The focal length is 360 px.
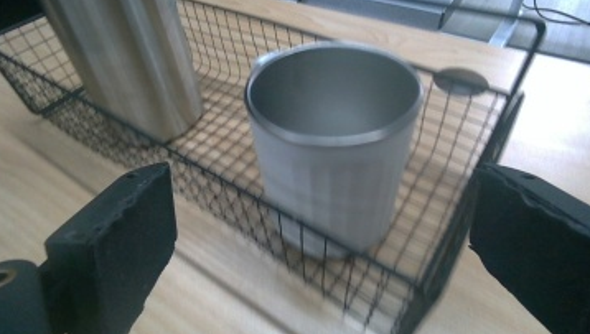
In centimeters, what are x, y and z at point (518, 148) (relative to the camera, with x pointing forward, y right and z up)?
(28.4, 17.7, 1.5)

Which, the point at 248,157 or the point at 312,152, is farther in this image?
the point at 248,157

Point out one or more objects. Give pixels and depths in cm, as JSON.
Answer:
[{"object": "steel mug", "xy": [333, 145], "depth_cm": 15.6}]

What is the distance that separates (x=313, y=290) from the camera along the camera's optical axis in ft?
0.702

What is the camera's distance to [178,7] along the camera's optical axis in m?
0.498

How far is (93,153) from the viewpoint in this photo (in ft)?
0.996

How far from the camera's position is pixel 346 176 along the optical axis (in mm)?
170

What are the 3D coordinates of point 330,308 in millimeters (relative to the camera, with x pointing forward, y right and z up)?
(207, 20, -81)

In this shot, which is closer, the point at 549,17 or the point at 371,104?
the point at 371,104

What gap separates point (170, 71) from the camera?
0.277 meters

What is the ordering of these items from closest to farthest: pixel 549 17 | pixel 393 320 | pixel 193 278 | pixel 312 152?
pixel 312 152 → pixel 393 320 → pixel 193 278 → pixel 549 17

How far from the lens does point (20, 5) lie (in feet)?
2.799

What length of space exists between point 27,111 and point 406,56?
1.289ft

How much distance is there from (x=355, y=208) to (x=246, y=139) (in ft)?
0.470

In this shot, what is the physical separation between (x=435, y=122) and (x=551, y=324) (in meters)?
0.258

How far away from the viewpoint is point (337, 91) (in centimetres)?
22.3

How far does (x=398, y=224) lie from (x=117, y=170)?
22.1 centimetres

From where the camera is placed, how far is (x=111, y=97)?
26.6cm
